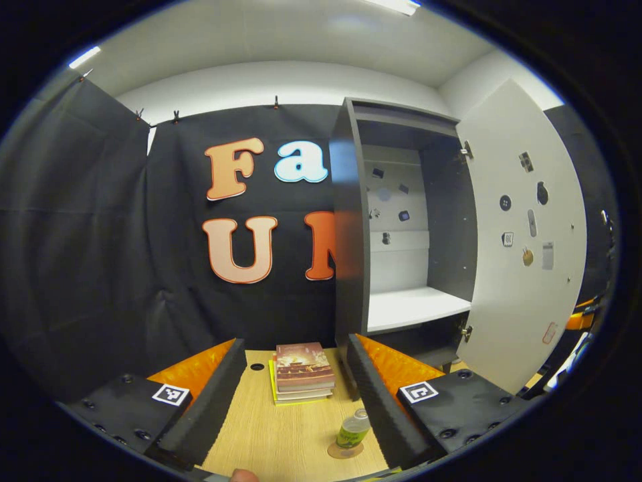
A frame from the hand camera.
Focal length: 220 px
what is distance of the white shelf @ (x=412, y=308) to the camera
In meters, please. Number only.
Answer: 0.541
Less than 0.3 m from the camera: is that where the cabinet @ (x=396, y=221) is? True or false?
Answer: false
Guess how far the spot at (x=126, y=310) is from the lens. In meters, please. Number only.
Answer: 0.521
